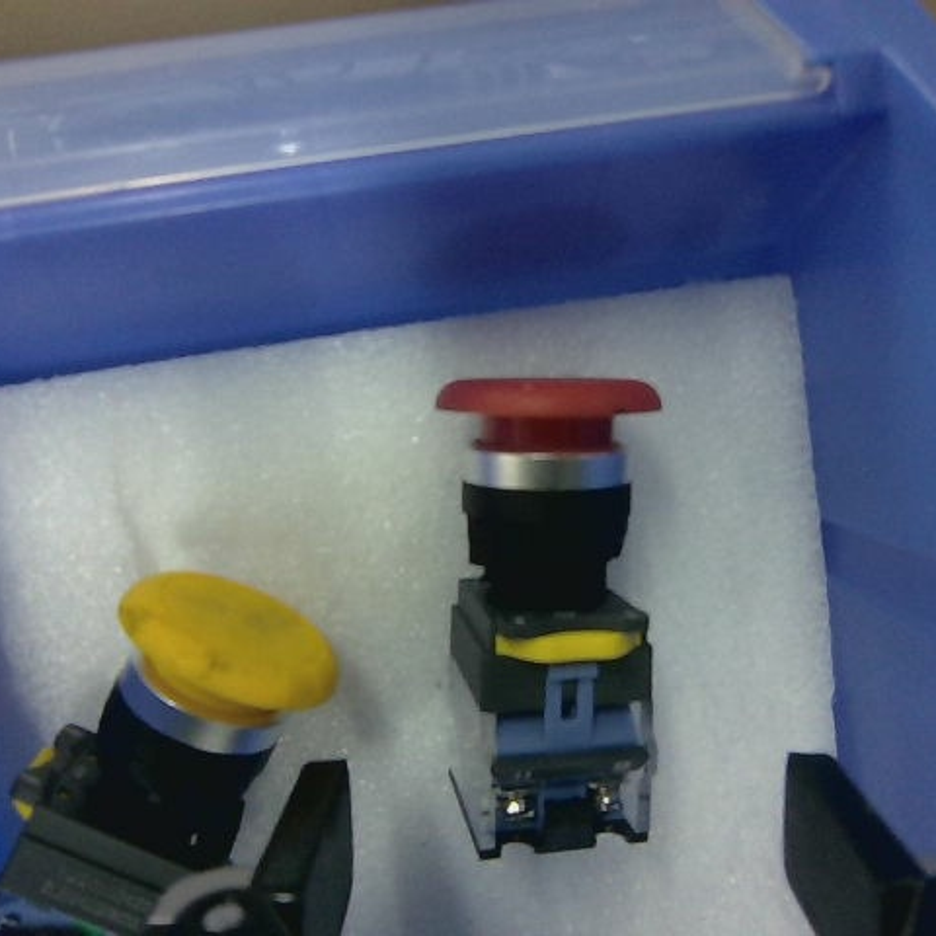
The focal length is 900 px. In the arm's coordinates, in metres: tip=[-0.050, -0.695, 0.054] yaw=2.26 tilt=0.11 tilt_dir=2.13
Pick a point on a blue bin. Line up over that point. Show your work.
Blue bin: pixel (402, 166)
Spot straight below the gripper: (562, 794)
Offset right in the picture ≈ -0.026 m
Offset up in the picture ≈ 0.105 m
Picture right, in the arm's axes = (cos(yaw), sin(yaw)) = (cos(2.26), sin(2.26)) = (-0.636, 0.772)
Picture up, in the arm's axes = (-sin(yaw), cos(yaw)) = (-0.772, -0.636)
Move = offset right × picture right + offset up × picture up = -0.026 × (-0.636, 0.772) + 0.105 × (-0.772, -0.636) = (-0.065, -0.087) m
New position = tip + move = (-0.050, -0.695) + (-0.065, -0.087) = (-0.115, -0.782) m
Distance to move = √((-0.065)² + (-0.087)²) = 0.109 m
Lined up before the move (within 0.02 m)? 0.109 ≥ 0.02, so no
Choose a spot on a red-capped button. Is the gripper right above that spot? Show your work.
Red-capped button: pixel (533, 414)
Spot straight below the gripper: (562, 794)
Offset right in the picture ≈ -0.005 m
Offset up in the picture ≈ 0.068 m
Picture right, in the arm's axes = (cos(yaw), sin(yaw)) = (cos(2.26), sin(2.26)) = (-0.636, 0.772)
Picture up, in the arm's axes = (-sin(yaw), cos(yaw)) = (-0.772, -0.636)
Move = offset right × picture right + offset up × picture up = -0.005 × (-0.636, 0.772) + 0.068 × (-0.772, -0.636) = (-0.049, -0.047) m
New position = tip + move = (-0.050, -0.695) + (-0.049, -0.047) = (-0.099, -0.742) m
Distance to move = √((-0.049)² + (-0.047)²) = 0.068 m
Lined up (within 0.02 m)? 0.068 ≥ 0.02, so no
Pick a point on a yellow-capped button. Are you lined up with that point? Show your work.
Yellow-capped button: pixel (234, 654)
Spot straight below the gripper: (562, 794)
Offset right in the picture ≈ -0.056 m
Offset up in the picture ≈ 0.028 m
Picture right, in the arm's axes = (cos(yaw), sin(yaw)) = (cos(2.26), sin(2.26)) = (-0.636, 0.772)
Picture up, in the arm's axes = (-sin(yaw), cos(yaw)) = (-0.772, -0.636)
Move = offset right × picture right + offset up × picture up = -0.056 × (-0.636, 0.772) + 0.028 × (-0.772, -0.636) = (0.014, -0.061) m
New position = tip + move = (-0.050, -0.695) + (0.014, -0.061) = (-0.036, -0.756) m
Distance to move = √(0.014² + (-0.061)²) = 0.063 m
Lined up (within 0.02 m)? 0.063 ≥ 0.02, so no
